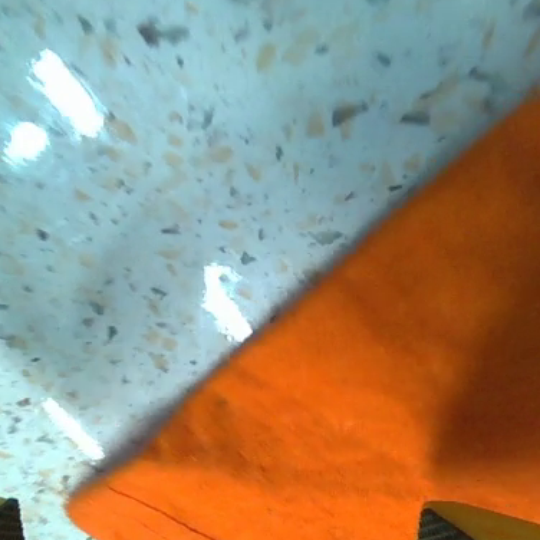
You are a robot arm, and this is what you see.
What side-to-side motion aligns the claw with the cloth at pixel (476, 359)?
From here, 4.1 centimeters to the right.
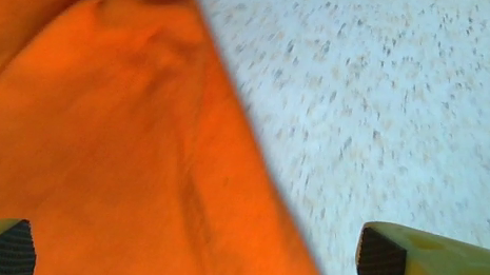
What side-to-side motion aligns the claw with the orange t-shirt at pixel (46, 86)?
From here, 6.0 centimeters to the left.
